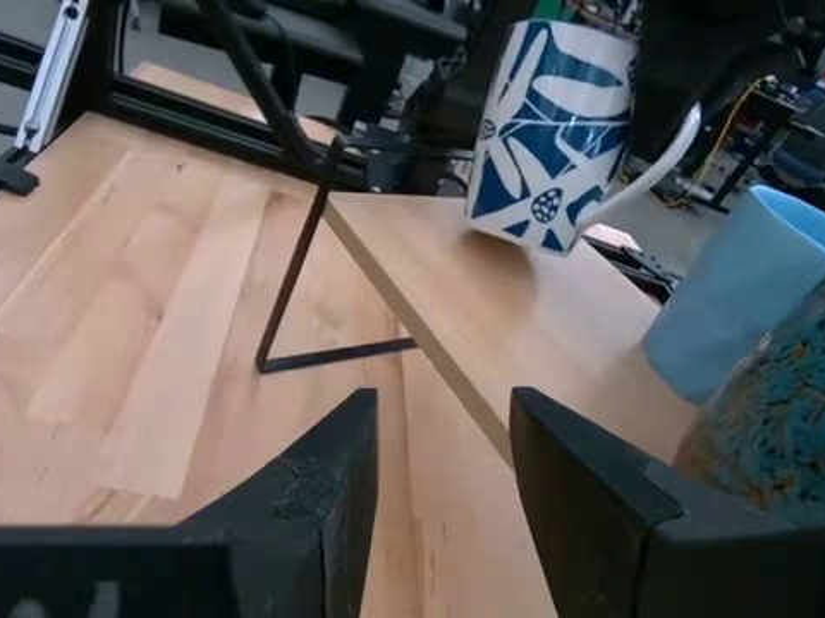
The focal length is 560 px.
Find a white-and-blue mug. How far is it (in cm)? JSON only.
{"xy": [552, 131], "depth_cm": 28.1}
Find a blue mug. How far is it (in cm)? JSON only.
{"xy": [782, 242], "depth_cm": 24.2}
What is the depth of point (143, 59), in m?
0.749
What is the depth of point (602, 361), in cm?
28.8
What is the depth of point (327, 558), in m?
0.061
